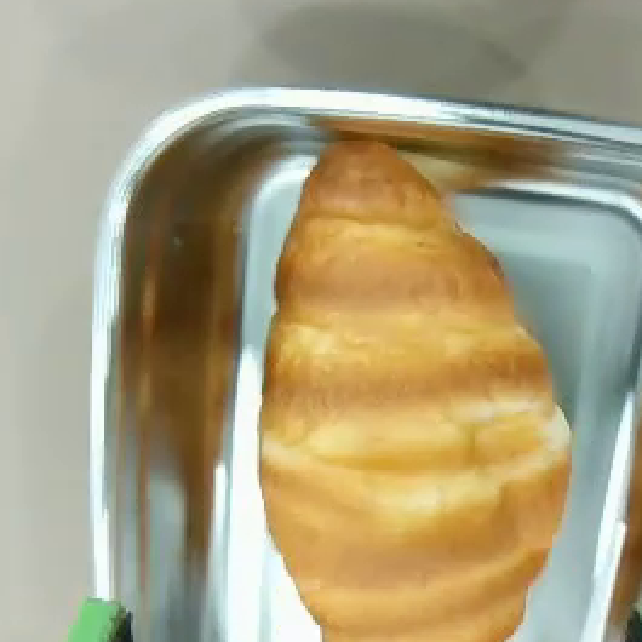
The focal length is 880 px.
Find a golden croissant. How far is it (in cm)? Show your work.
Position in the image: (413, 439)
Opposite edges: (257, 430), (571, 461)
Apparent span = √((571 - 257)² + (461 - 430)²) = 316 px
True span ≈ 6.8 cm
Distance from the camera = focal length · true span / apparent span = 880 · 6.8 / 316 = 18.9 cm
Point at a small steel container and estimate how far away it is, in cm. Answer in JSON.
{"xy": [144, 342], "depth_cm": 17.3}
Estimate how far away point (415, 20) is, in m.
0.192
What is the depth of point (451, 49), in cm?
19.3
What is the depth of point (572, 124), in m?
0.142
